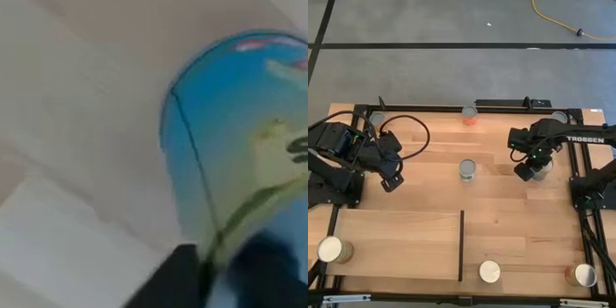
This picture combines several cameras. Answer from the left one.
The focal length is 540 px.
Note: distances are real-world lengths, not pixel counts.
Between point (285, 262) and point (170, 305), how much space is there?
0.100 ft

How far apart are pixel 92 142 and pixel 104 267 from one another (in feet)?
0.173

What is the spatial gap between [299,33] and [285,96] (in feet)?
0.189

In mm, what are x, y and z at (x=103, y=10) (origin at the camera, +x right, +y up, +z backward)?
(-15, 42, -161)

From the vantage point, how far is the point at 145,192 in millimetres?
189

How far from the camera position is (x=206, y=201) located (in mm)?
106

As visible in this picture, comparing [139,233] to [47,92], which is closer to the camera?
[47,92]

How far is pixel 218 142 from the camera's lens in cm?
11.7

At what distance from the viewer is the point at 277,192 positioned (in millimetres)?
91

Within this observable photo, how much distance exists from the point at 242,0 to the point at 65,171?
0.264 ft

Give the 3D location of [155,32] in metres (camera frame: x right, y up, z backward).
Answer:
(0.001, 0.037, -0.165)

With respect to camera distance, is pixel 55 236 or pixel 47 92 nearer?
pixel 47 92

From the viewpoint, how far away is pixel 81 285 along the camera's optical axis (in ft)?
0.675

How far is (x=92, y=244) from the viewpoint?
0.649 feet

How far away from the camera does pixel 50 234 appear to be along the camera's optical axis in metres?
0.195

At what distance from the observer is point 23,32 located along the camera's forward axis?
162mm

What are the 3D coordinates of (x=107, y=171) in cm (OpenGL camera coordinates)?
(-1.6, -0.6, -18.5)

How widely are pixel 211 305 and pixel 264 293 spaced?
14mm

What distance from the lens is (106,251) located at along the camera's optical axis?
0.199m

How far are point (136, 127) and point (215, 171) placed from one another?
0.072 m

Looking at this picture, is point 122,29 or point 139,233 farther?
point 139,233
